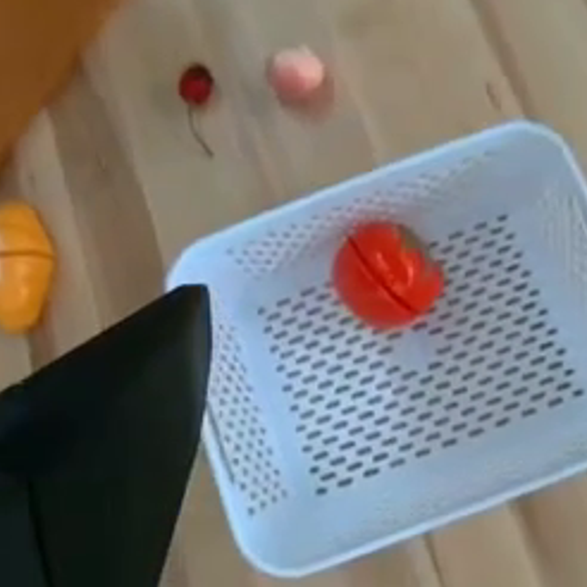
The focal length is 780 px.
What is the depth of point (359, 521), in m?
0.385
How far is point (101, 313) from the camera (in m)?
0.439
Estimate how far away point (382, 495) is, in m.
0.398
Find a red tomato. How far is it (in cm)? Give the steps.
Pixel: (390, 280)
Edges: (348, 239), (423, 313)
Span in the image = √((423 − 348)² + (313 − 239)²) = 105 px
True span ≈ 5.2 cm
Depth = focal length × true span / span in the image = 780 × 5.2 / 105 = 38.6 cm
